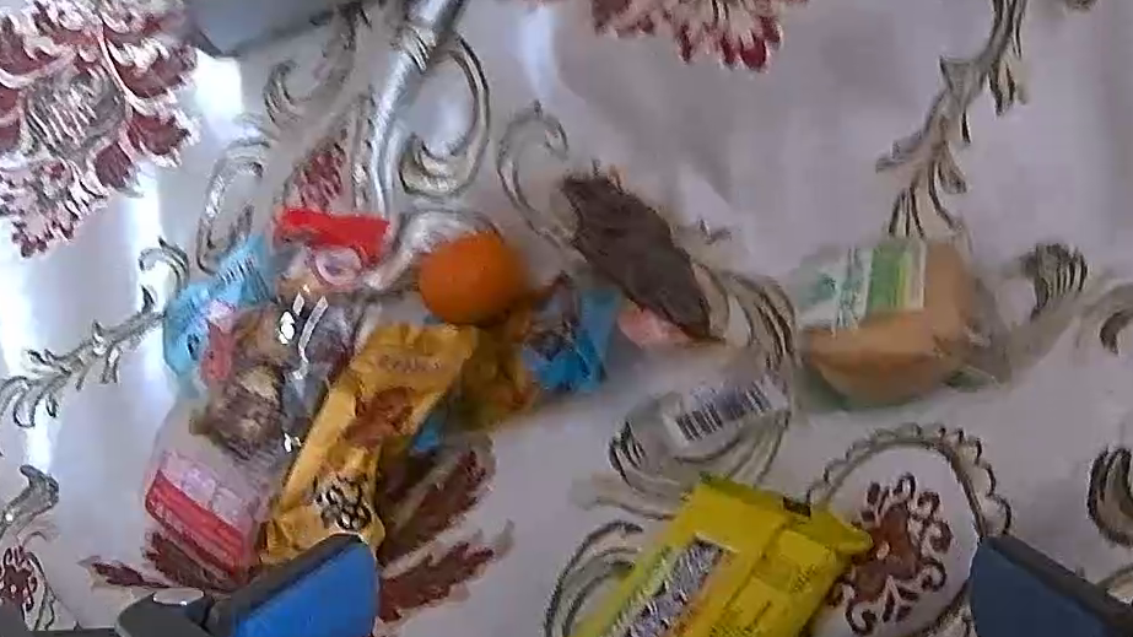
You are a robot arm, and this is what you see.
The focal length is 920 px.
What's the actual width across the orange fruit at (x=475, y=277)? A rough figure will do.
Maybe 4 centimeters.
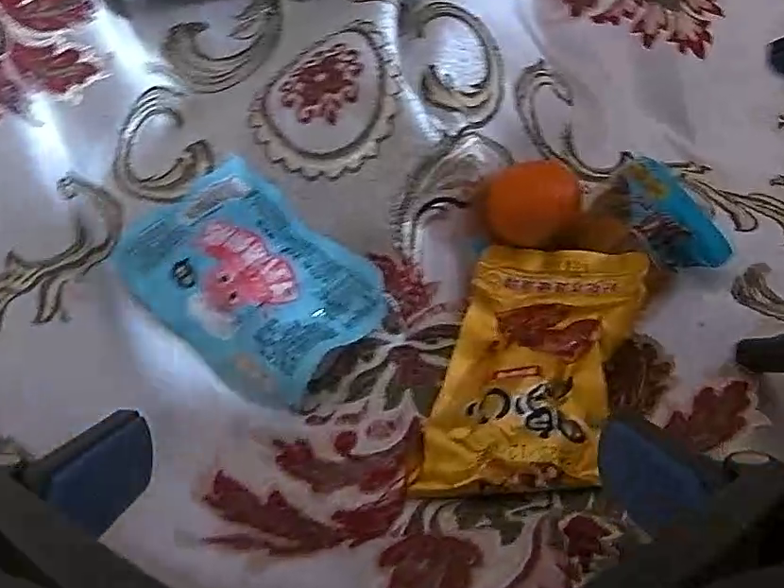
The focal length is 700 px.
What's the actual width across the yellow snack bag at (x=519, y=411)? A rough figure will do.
Maybe 5 centimeters.
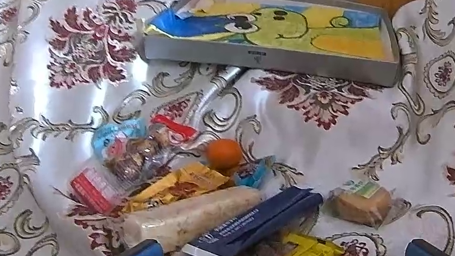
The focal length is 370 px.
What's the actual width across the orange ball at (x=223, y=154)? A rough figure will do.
Maybe 4 centimeters.
